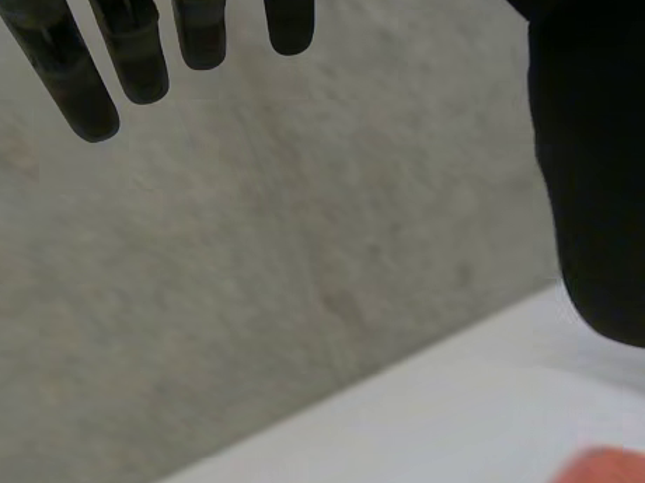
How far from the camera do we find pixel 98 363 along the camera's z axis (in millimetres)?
601

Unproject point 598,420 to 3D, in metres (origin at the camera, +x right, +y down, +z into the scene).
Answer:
(0.241, 0.158, 0.480)

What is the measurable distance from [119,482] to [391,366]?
357 millimetres

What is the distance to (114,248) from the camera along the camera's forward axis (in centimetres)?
60.2

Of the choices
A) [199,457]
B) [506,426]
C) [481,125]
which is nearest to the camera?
[506,426]

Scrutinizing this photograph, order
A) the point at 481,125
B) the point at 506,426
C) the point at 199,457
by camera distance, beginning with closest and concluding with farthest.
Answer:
the point at 506,426 → the point at 199,457 → the point at 481,125

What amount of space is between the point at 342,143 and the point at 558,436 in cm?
40.3

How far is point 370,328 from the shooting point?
2.327ft

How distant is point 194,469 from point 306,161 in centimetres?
38.8

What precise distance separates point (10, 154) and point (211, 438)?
38.7 centimetres

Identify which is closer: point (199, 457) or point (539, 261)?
point (199, 457)

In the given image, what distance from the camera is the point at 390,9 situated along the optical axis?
0.704 meters

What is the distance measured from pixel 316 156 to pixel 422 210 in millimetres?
162

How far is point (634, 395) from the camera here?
496 mm

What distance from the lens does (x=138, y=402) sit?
24.24 inches

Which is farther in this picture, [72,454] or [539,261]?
[539,261]

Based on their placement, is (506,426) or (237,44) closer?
(506,426)

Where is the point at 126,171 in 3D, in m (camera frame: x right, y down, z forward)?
(-0.216, -0.077, 0.604)

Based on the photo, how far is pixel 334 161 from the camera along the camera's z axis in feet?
2.249

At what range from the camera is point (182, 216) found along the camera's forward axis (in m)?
0.626

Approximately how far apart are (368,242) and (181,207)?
235mm

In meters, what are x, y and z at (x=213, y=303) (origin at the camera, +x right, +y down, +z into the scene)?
(-0.127, 0.072, 0.641)

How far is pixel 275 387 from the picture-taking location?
669mm
